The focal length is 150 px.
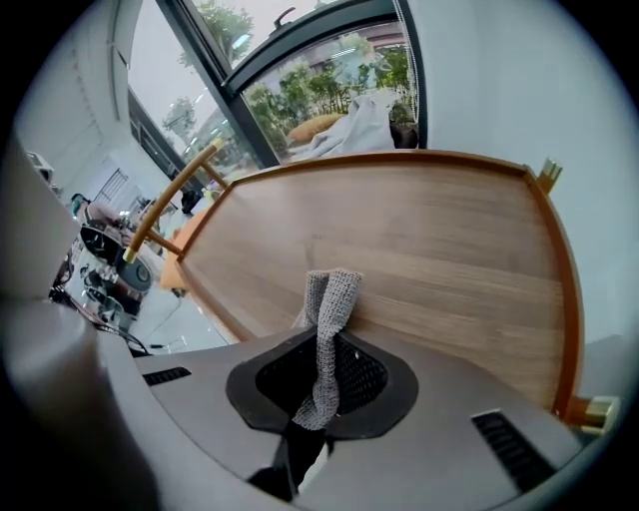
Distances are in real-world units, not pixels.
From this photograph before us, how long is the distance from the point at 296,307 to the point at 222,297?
123 mm

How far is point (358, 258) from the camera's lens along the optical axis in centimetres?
13.5

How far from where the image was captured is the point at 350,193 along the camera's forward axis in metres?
0.183

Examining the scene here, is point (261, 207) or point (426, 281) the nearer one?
point (426, 281)

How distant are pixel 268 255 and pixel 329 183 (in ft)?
0.447

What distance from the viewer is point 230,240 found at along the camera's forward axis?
24.1 centimetres

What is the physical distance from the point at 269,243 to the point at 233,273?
0.069m

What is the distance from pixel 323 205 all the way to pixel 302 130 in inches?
57.92

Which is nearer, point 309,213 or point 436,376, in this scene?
point 436,376

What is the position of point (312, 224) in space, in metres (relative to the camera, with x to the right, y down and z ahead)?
(-0.017, -0.038, 0.180)

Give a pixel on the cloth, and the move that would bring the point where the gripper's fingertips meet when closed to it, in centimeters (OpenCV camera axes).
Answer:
(333, 298), offset (1.2, -2.4, -0.9)

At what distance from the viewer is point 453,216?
0.382ft

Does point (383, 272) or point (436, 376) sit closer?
point (436, 376)

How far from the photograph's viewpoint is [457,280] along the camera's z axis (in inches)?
3.63

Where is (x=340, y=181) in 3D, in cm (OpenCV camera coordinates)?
(2.2, -10.7, 20.3)

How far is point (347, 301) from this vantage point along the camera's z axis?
97 mm

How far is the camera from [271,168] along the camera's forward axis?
0.302 m

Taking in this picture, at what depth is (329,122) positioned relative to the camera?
1165mm
